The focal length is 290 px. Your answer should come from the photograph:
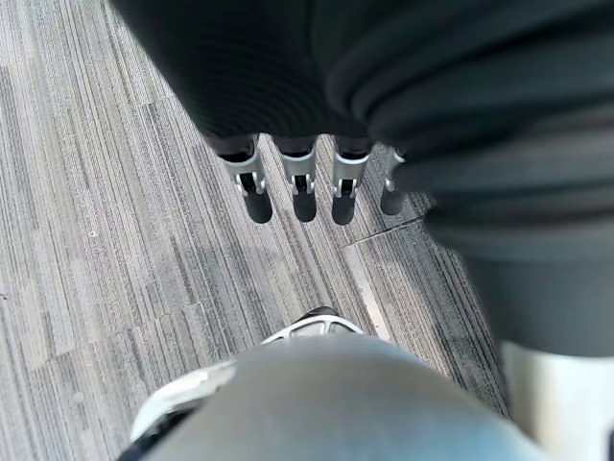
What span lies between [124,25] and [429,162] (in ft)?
2.600

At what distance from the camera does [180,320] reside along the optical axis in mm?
493

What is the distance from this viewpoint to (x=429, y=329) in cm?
51.7

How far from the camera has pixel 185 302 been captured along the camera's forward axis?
498 millimetres

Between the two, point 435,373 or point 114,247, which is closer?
point 435,373

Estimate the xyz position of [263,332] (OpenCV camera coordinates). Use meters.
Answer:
(-0.088, 0.160, 0.496)

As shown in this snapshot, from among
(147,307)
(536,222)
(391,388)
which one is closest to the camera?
(536,222)

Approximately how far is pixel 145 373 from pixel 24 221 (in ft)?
1.128

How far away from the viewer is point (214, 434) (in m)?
0.076

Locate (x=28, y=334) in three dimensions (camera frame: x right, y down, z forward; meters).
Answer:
(-0.473, 0.157, 0.476)

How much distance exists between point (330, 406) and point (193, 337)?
0.480 metres

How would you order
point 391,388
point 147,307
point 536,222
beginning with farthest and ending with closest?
point 147,307 → point 391,388 → point 536,222

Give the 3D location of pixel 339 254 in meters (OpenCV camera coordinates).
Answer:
(0.044, 0.028, 0.522)

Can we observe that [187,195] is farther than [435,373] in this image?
Yes

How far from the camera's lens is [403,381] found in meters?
0.079

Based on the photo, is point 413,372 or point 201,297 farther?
point 201,297

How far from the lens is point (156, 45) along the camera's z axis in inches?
2.50

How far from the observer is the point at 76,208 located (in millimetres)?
515

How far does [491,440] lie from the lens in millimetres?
62

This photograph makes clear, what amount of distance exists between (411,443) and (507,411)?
0.589 m

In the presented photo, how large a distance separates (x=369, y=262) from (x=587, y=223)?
0.480 metres

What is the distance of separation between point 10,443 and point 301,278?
0.535m

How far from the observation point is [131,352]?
479 mm
